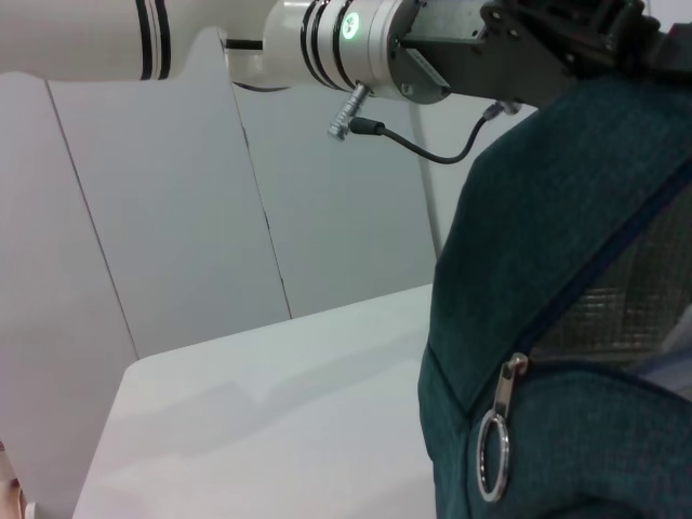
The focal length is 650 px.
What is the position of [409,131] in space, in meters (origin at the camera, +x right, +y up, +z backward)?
(0.129, 0.301, -1.511)

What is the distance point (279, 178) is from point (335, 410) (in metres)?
1.01

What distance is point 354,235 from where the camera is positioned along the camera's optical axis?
5.150 feet

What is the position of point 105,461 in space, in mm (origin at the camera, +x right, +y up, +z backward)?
(-202, -163, -539)

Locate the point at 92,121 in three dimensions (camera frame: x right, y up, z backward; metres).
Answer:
(-0.559, 0.300, -1.416)

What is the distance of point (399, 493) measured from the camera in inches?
17.16

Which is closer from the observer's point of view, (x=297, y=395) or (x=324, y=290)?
(x=297, y=395)

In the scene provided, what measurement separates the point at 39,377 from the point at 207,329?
39.9 centimetres

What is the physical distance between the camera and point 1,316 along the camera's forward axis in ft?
4.88

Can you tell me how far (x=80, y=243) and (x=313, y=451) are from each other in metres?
1.15

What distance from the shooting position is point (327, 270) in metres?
1.59

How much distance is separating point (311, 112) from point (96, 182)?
1.633 ft

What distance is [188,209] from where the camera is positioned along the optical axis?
4.918 feet

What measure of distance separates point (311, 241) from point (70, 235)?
1.762 ft

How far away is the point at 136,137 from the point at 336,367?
993 millimetres

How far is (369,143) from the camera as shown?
1502 millimetres

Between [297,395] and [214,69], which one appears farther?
[214,69]

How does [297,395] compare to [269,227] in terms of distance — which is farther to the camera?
[269,227]

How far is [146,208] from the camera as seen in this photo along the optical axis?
1.48 m

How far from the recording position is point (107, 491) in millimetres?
495

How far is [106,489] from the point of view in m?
0.50
